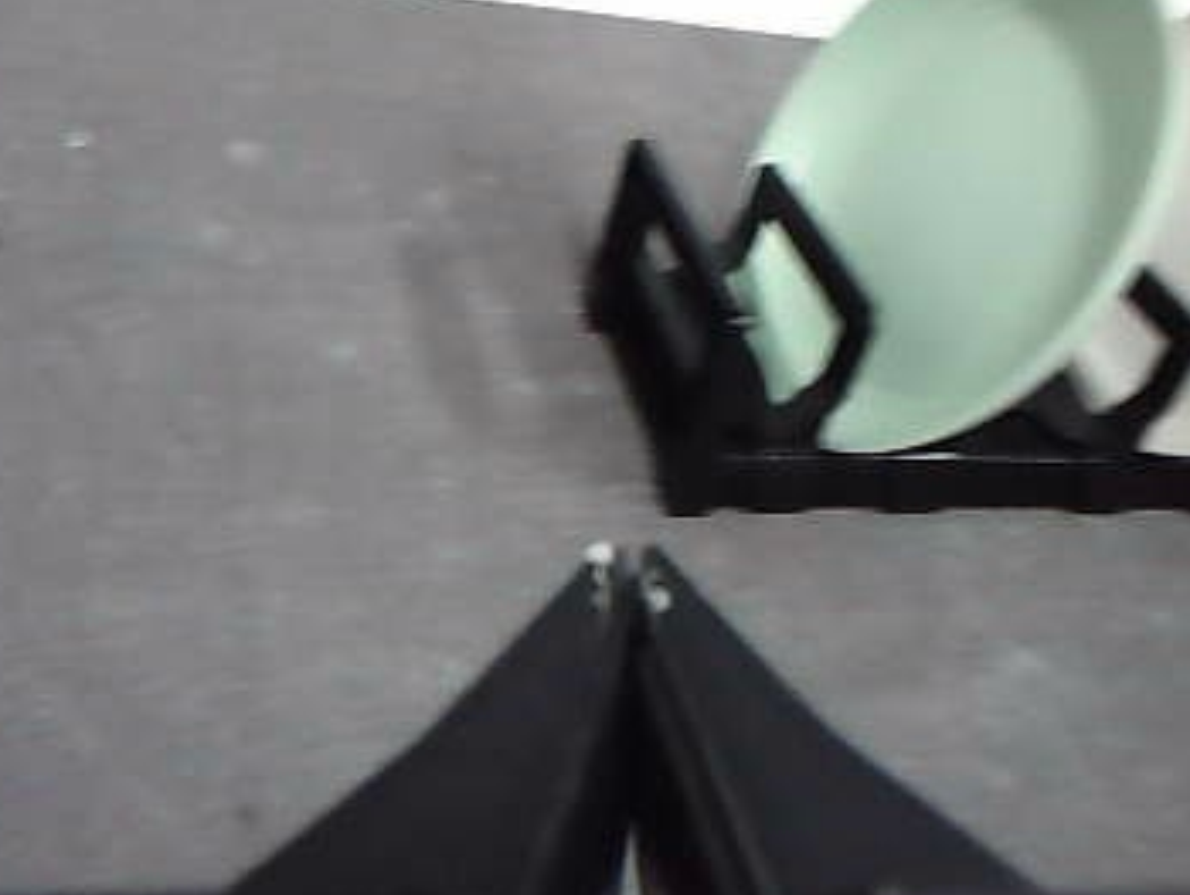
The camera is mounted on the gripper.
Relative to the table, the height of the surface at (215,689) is 0.000 m.
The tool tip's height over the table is 0.223 m.
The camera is 0.312 m above the table.
